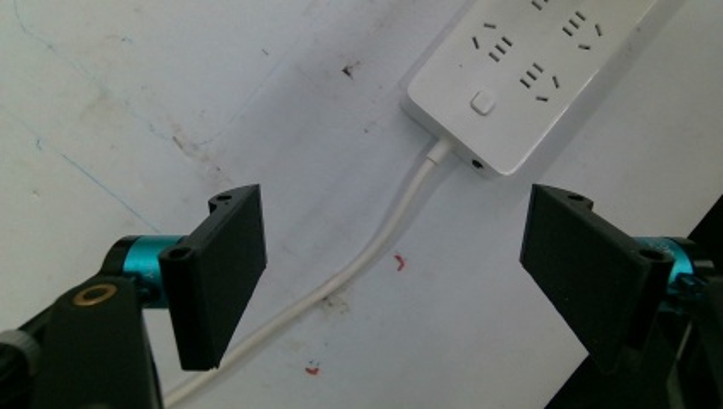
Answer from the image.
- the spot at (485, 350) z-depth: 25.1 cm.
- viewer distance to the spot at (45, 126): 24.7 cm.
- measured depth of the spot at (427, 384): 25.0 cm.
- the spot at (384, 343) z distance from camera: 24.9 cm.
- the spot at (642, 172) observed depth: 25.5 cm.
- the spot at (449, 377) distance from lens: 25.0 cm.
